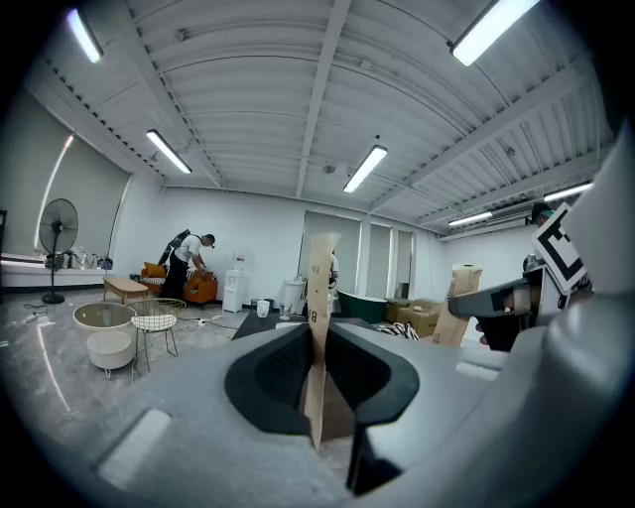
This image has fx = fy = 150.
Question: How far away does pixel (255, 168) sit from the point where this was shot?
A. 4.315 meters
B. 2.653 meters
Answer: B

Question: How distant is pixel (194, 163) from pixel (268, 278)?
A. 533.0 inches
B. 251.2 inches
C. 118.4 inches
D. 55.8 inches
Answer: C

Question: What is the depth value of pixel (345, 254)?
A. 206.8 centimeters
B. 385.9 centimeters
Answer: B

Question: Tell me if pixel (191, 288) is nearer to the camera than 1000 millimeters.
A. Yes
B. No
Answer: B

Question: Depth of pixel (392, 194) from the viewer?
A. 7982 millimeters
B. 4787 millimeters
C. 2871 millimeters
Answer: C

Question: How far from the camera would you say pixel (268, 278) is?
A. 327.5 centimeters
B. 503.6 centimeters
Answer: A

